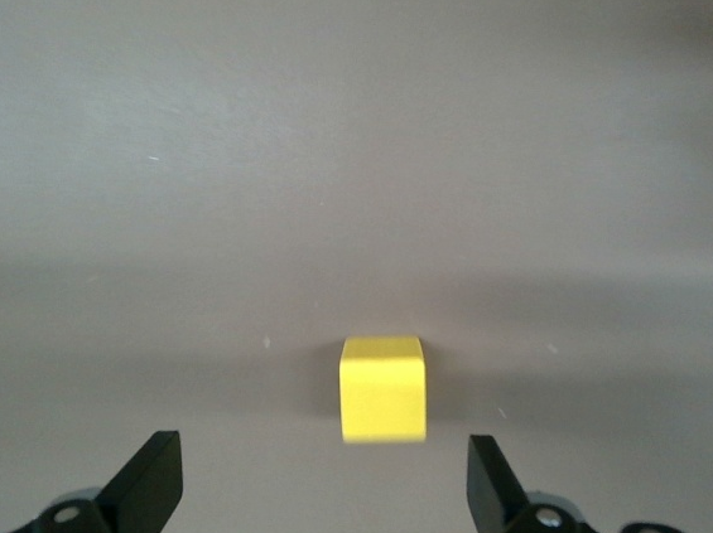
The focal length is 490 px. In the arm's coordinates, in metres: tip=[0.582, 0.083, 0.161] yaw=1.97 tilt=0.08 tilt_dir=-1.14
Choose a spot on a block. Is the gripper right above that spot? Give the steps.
Block: at (381, 368)
Spot straight below the gripper: (363, 327)
Offset right in the picture ≈ 0.013 m
Offset up in the picture ≈ -0.010 m
Picture right, in the arm's axes = (cos(yaw), sin(yaw)) = (cos(1.97), sin(1.97)) = (-0.389, 0.921)
Picture up, in the arm's axes = (-sin(yaw), cos(yaw)) = (-0.921, -0.389)
Move = offset right · picture right + offset up · picture up = 0.013 · (-0.389, 0.921) + (-0.010) · (-0.921, -0.389) = (0.004, 0.016) m
Goal = tip + move = (0.582, 0.083) + (0.004, 0.016) = (0.586, 0.099) m
Length of the move = √(0.004² + 0.016²) = 0.016 m
Lined up (within 0.02 m)? 0.016 < 0.02, so yes
